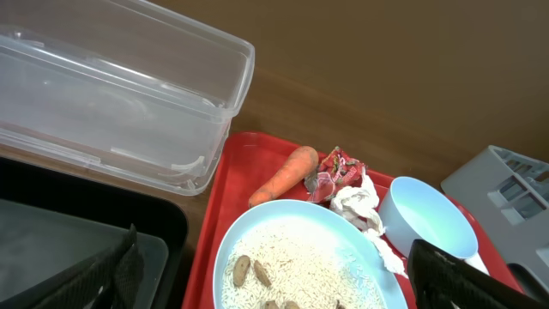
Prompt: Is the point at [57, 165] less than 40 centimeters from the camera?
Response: yes

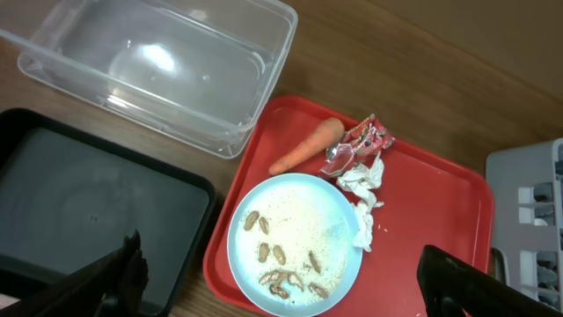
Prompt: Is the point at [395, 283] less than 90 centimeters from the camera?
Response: yes

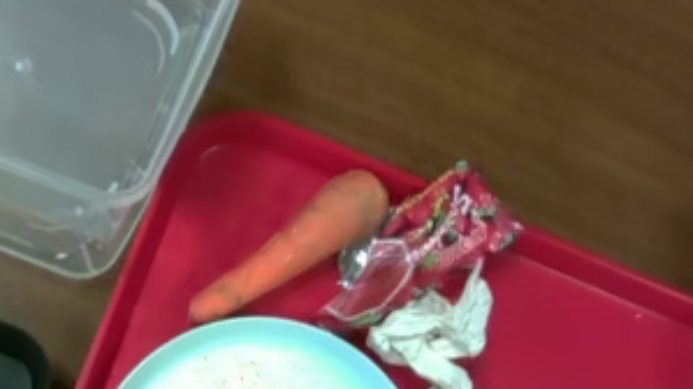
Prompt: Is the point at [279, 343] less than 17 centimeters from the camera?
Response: no

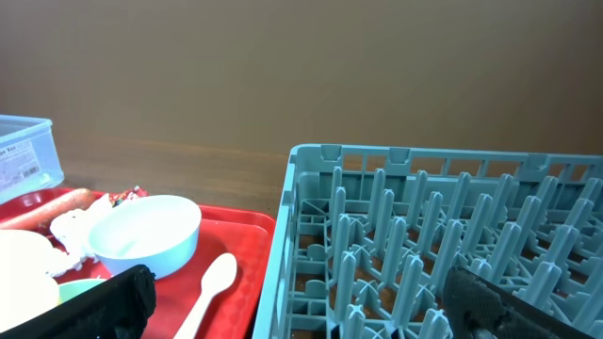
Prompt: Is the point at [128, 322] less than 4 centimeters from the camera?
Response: no

